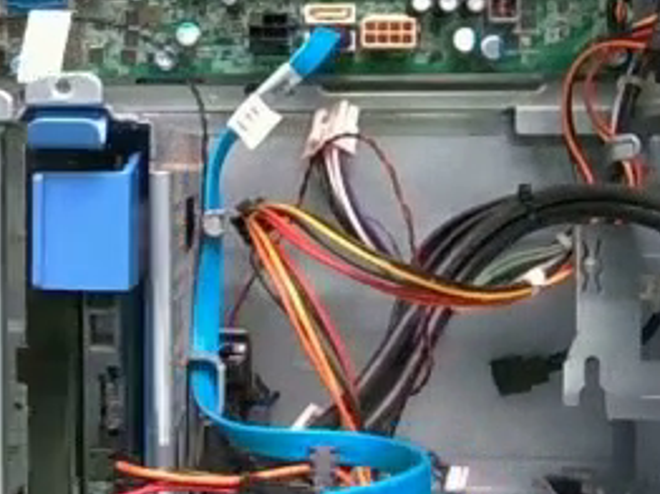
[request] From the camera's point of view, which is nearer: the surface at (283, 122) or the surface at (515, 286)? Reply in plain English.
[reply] From the camera's viewpoint, the closer of the surface at (283, 122) and the surface at (515, 286) is the surface at (515, 286).
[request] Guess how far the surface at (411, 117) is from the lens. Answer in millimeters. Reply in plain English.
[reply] Looking through the camera, the surface at (411, 117) is about 362 mm away.
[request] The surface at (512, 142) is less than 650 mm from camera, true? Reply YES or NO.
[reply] YES
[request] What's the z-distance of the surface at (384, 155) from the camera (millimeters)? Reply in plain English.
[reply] The camera sees the surface at (384, 155) at a depth of 361 mm.
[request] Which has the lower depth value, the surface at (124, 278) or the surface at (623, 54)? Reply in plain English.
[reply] Of the surface at (124, 278) and the surface at (623, 54), nearest the camera position is the surface at (124, 278).
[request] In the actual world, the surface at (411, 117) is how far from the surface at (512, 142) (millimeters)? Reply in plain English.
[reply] distance from the surface at (411, 117) to the surface at (512, 142) is roughly 37 mm
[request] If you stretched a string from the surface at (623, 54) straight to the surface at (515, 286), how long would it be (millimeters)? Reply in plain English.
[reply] The surface at (623, 54) and the surface at (515, 286) are 98 mm apart.
